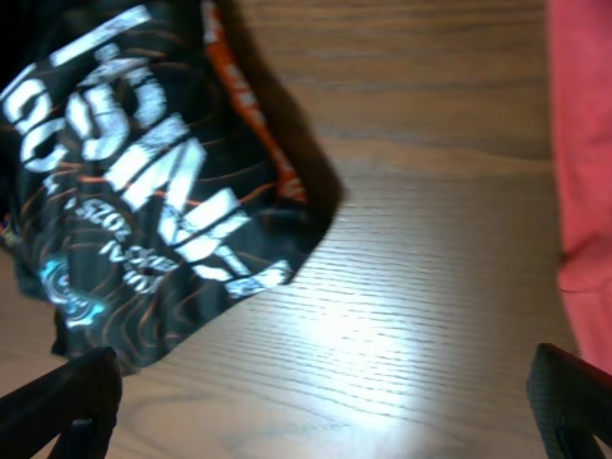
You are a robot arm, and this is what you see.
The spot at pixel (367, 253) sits 9.9 in from the camera.
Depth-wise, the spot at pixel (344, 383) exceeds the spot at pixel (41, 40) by 2.6 in.
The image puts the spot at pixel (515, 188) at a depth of 8.5 in.
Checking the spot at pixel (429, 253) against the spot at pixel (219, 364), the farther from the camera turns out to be the spot at pixel (219, 364).
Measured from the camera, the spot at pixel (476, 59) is 8.0 in away.
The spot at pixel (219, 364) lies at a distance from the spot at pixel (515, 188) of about 9.2 in.
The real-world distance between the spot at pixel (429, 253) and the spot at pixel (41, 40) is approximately 9.4 in.
